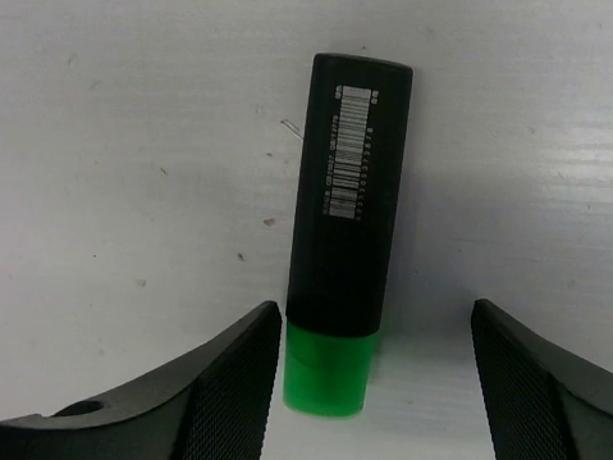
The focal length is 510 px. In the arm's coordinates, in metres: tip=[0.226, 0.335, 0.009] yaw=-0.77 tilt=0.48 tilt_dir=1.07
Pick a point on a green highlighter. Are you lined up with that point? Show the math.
Green highlighter: at (346, 232)
Spot straight below the gripper: (376, 300)
Gap right in the picture ≈ -0.005 m
Gap up in the picture ≈ 0.028 m
Picture right, in the arm's axes = (cos(yaw), sin(yaw)) = (cos(-0.77), sin(-0.77)) = (0.718, -0.696)
Picture up, in the arm's axes = (-sin(yaw), cos(yaw)) = (0.696, 0.718)
Move = gap right · picture right + gap up · picture up = -0.005 · (0.718, -0.696) + 0.028 · (0.696, 0.718) = (0.016, 0.024) m
Goal = tip + move = (0.226, 0.335) + (0.016, 0.024) = (0.242, 0.359) m
Distance to move = √(0.016² + 0.024²) = 0.029 m
Lined up (within 0.02 m)? 0.029 ≥ 0.02, so no
